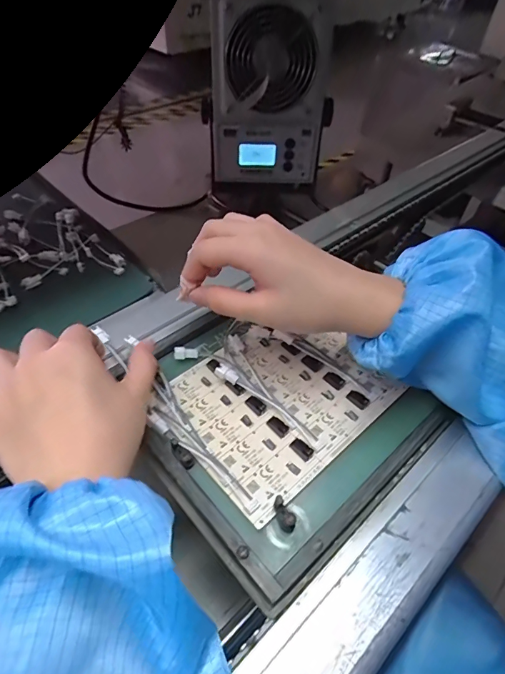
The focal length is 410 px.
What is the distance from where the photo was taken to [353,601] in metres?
0.224

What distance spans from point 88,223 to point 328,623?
1.440 ft

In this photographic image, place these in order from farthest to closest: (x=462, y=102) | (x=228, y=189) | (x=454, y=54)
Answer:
(x=454, y=54), (x=462, y=102), (x=228, y=189)

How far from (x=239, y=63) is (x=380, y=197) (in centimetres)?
24.3

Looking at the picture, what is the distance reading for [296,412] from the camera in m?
0.318

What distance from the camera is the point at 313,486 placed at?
279mm

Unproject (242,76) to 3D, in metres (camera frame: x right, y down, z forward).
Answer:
(-0.013, -0.330, 0.518)

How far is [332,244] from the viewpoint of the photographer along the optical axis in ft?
1.573

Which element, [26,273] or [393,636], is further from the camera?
[26,273]

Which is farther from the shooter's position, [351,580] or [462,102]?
[462,102]

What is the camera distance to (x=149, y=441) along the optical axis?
0.283m

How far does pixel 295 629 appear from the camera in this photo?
0.217 meters

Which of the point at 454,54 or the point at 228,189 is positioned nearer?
the point at 228,189

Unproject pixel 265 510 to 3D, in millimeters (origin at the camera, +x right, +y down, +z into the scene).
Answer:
(8, 114, 264)

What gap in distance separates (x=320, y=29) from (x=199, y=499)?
52.7cm

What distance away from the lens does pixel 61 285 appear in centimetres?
39.7

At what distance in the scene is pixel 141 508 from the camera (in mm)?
170

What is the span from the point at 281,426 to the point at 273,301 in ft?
0.315

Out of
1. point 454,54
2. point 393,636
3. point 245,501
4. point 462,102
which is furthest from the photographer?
point 454,54

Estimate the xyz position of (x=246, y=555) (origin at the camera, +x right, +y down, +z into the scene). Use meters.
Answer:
(-0.003, 0.129, 0.237)

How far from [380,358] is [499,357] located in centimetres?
7.7

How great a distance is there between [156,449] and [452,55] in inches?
65.17

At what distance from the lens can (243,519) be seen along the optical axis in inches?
10.22
